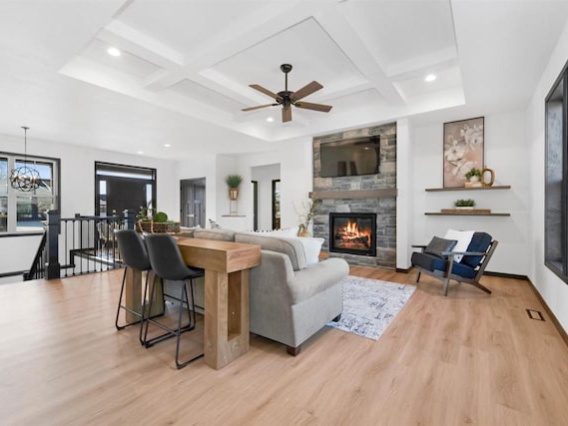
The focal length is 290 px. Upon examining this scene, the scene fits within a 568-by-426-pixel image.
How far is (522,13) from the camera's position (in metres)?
2.40

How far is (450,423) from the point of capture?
161cm

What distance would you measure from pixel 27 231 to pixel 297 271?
697 cm

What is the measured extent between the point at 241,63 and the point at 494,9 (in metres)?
2.61

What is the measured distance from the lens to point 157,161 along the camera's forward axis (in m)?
8.79

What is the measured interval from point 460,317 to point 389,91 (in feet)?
10.5

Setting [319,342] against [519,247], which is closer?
[319,342]

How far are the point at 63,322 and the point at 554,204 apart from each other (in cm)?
519

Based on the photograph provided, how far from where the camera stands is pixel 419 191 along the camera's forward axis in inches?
219

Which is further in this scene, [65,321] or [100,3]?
[65,321]

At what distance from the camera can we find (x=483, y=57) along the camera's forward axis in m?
3.07

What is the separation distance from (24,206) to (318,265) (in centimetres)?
716

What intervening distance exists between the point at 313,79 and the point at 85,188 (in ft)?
20.6

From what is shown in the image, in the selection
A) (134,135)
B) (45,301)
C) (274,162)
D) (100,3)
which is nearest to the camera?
(100,3)

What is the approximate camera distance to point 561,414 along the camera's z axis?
170cm

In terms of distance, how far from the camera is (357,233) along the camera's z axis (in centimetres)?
584

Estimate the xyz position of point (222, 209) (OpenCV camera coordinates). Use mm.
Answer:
(-1736, -113, 8166)

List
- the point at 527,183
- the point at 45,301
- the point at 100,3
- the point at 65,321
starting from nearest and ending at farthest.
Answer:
the point at 100,3 → the point at 65,321 → the point at 45,301 → the point at 527,183

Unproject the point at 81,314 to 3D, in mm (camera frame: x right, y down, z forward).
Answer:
(-2155, 1081, 3069)

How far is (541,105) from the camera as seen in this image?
3561 mm

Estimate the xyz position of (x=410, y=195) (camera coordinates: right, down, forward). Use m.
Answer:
(2.29, -0.33, 5.36)

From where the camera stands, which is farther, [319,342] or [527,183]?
[527,183]

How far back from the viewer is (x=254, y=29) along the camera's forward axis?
2.74 meters
